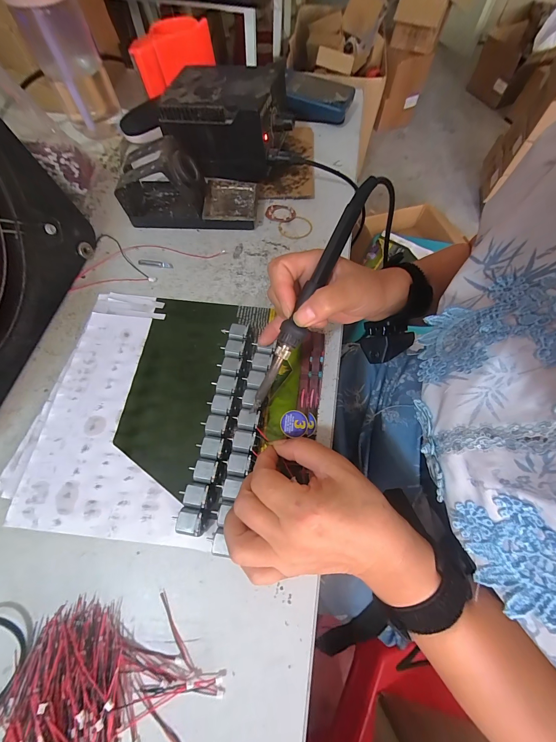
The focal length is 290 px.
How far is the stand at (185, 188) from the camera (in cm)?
36.8
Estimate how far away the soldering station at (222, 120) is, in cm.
39.9
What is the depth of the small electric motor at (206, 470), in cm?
24.9
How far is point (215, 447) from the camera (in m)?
0.252
